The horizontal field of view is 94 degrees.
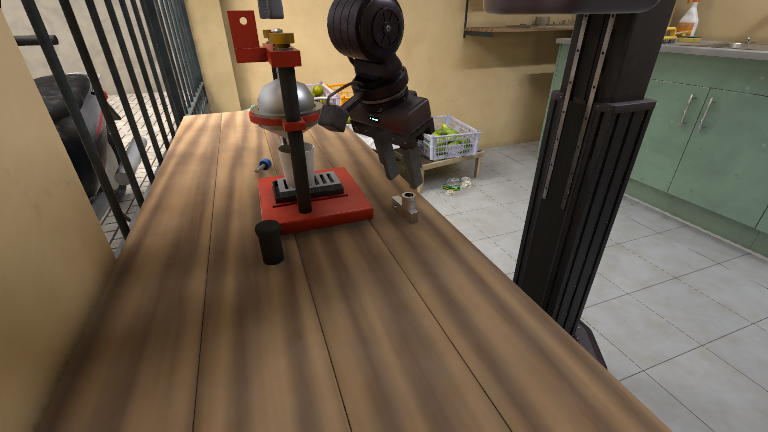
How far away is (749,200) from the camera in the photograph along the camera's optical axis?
1.733 metres

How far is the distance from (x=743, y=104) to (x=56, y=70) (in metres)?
2.475

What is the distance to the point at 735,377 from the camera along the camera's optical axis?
1201 mm

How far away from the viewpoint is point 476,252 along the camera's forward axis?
50.0 cm

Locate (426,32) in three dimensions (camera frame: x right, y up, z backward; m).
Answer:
(0.308, 1.331, -2.601)

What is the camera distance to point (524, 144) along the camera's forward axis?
3350 millimetres

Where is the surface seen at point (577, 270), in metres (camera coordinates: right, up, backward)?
(0.469, -0.132, -0.869)

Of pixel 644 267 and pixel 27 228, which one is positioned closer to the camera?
pixel 27 228

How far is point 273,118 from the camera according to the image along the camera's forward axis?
50.2 cm

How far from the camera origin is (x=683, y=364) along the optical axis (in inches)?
49.09

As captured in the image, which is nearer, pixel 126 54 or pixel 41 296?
pixel 41 296

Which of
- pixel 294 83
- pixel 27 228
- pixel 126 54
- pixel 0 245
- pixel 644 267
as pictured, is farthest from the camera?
pixel 644 267

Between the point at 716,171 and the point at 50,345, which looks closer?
the point at 50,345

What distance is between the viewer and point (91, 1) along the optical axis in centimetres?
64.8

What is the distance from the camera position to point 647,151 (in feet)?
7.035

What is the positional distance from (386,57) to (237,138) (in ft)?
2.326

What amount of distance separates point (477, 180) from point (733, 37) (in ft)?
5.506

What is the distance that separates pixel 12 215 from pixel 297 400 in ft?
0.973

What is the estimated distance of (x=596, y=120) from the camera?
704 millimetres

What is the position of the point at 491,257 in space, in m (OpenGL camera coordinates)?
(0.541, -0.209, -1.804)

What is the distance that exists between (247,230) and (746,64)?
2297mm

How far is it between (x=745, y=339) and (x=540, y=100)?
2.417 metres

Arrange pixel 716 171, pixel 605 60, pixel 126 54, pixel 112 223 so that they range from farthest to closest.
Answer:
pixel 112 223
pixel 716 171
pixel 126 54
pixel 605 60
